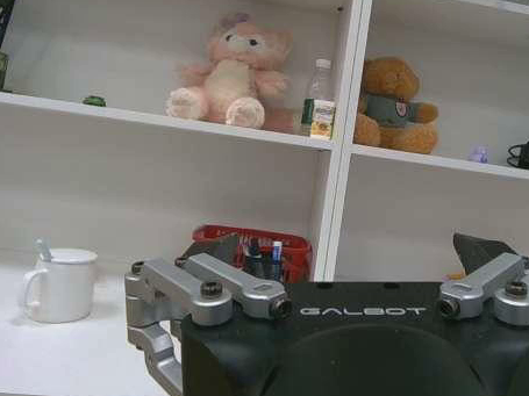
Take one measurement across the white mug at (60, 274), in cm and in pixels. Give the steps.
True size ≈ 11.0 cm
Edge pixels: (56, 322), (63, 248)
Apparent size = sqrt((63 - 56)^2 + (322 - 248)^2) = 74 px
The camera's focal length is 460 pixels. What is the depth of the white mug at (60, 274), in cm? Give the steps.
Distance from the camera = focal length * true size / apparent size = 460 * 11.0 / 74 = 68.4 cm
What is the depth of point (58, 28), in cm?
104.6
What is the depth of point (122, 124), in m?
1.045
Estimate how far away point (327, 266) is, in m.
0.861
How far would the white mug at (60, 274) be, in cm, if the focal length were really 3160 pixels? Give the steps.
Distance from the camera = focal length * true size / apparent size = 3160 * 11.0 / 74 = 469.7 cm
